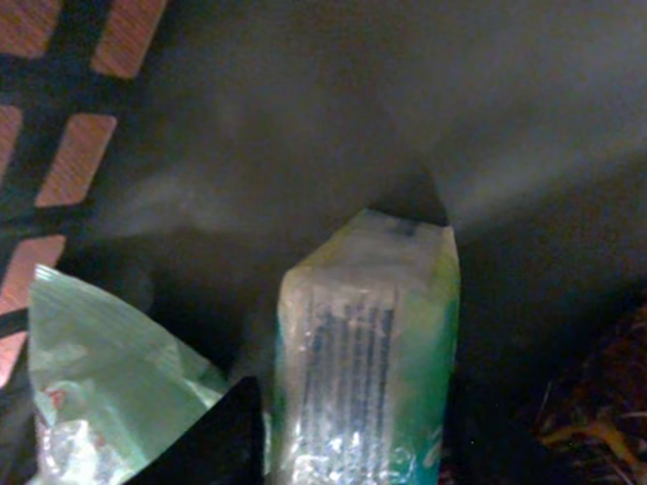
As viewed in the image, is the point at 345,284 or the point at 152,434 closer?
the point at 345,284

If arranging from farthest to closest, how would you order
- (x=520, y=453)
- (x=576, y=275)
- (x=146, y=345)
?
1. (x=146, y=345)
2. (x=576, y=275)
3. (x=520, y=453)

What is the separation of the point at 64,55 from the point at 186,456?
3.17 inches

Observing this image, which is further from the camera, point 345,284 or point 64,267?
point 64,267

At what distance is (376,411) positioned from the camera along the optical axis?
75 mm

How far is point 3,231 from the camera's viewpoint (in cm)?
10.7

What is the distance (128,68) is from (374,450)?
3.90 inches

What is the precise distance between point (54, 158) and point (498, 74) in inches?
4.07

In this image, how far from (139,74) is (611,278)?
0.124 metres

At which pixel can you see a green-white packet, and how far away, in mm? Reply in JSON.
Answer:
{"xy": [364, 336], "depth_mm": 74}

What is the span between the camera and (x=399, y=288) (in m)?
0.073

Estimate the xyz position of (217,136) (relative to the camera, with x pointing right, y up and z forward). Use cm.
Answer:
(-2.7, 2.8, 11.7)

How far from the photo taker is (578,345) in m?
0.104

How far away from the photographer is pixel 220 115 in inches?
4.52

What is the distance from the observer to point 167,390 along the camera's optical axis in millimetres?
115

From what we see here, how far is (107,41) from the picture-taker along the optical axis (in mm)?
97

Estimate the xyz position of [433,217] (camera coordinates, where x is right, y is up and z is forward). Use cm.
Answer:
(2.8, 0.6, 10.8)

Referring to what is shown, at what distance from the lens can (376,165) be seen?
0.109 metres
